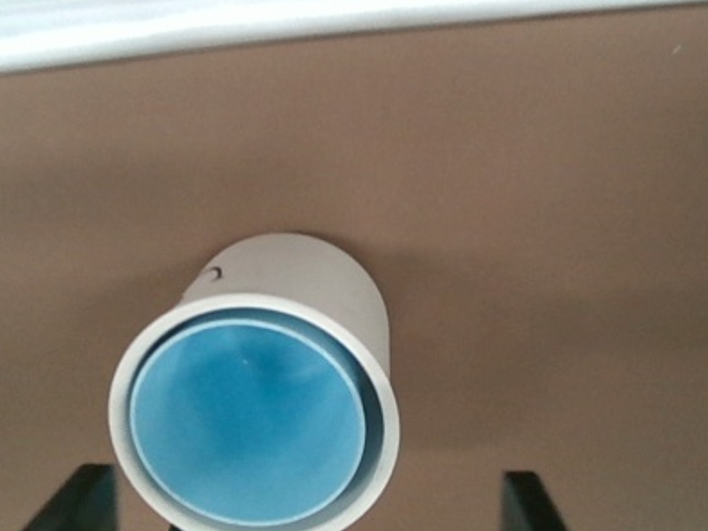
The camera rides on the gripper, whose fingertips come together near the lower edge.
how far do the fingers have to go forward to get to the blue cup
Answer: Approximately 2.2 inches.
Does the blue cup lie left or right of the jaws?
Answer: For the blue cup, it's left.
